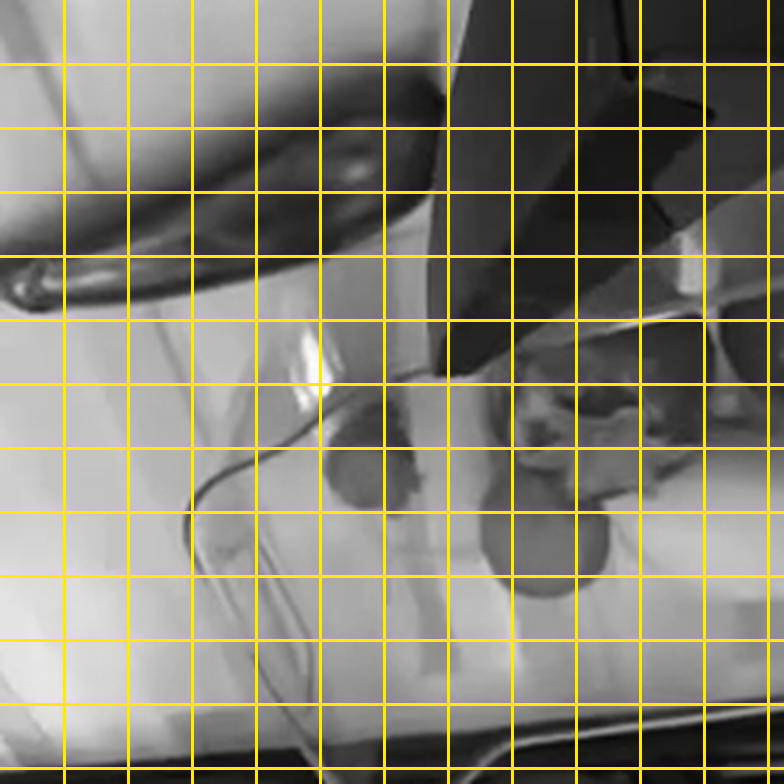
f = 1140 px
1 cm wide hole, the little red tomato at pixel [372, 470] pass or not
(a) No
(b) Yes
a
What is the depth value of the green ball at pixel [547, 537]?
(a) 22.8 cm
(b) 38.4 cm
b
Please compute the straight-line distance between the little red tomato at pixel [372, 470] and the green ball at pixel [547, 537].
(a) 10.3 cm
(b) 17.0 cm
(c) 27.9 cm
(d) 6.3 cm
d
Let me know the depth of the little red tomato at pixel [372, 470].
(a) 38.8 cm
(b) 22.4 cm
a
